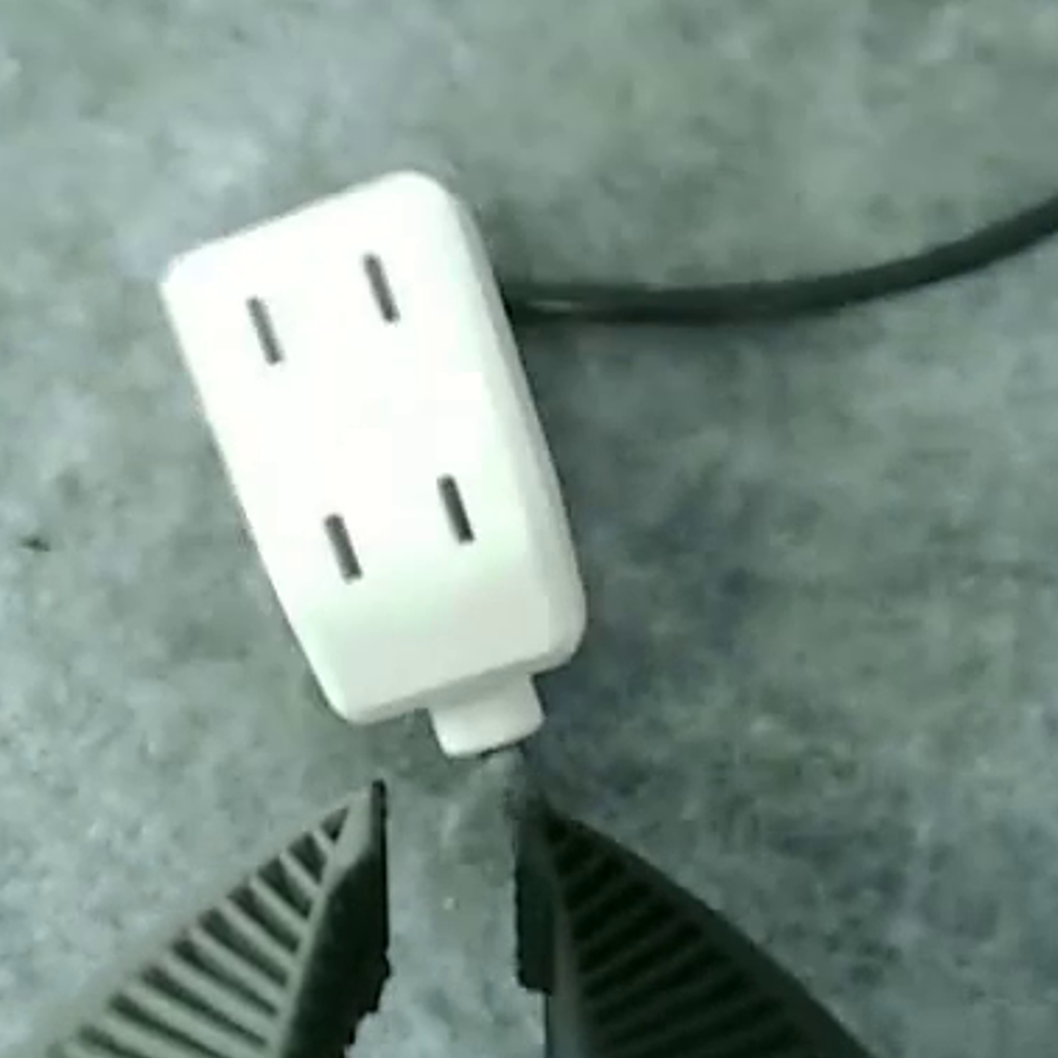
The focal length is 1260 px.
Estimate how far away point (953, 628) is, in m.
0.141
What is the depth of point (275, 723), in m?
0.147
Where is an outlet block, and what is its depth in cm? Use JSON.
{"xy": [382, 446], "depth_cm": 12.3}
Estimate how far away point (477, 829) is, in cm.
14.5
